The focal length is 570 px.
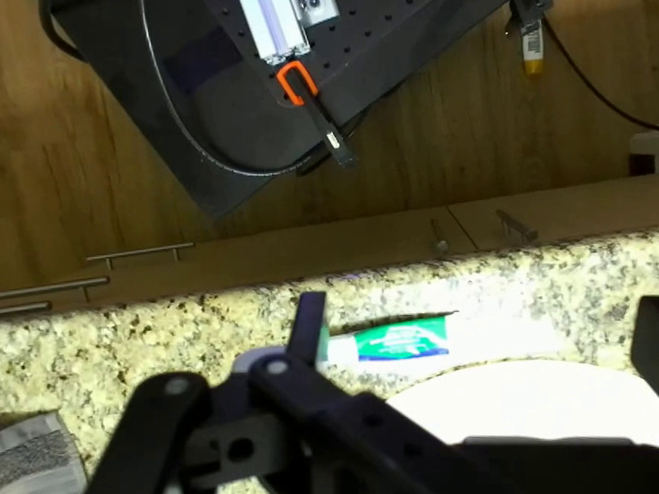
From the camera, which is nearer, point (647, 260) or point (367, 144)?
point (647, 260)

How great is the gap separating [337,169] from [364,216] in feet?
0.409

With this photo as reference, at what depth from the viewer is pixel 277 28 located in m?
0.531

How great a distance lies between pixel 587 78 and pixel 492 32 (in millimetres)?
249

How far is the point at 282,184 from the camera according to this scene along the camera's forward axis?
1.340 metres

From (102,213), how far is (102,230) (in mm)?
40

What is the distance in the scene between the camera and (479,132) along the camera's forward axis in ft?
4.187

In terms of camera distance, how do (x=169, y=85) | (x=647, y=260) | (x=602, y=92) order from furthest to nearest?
(x=602, y=92) > (x=169, y=85) > (x=647, y=260)

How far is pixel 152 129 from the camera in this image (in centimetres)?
62.0

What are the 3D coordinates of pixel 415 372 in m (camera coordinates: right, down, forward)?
(0.078, 0.114, 0.509)

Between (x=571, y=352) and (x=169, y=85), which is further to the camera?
(x=169, y=85)

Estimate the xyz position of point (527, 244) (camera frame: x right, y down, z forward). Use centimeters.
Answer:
(17.6, -0.2, 48.8)

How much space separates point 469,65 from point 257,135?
814mm

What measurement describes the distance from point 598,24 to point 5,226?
1.464 m

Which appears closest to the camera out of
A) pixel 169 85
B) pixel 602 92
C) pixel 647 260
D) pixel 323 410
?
pixel 323 410

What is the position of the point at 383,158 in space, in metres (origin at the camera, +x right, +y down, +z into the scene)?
(0.126, -0.206, 1.304)

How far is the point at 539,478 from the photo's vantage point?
3.36 inches

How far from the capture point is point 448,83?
1.264 m

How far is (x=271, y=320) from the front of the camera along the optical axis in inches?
20.26

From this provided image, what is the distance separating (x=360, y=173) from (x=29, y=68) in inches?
31.01

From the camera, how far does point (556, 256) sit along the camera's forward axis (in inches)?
18.56

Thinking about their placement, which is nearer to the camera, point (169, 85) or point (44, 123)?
point (169, 85)

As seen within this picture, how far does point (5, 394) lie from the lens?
554mm
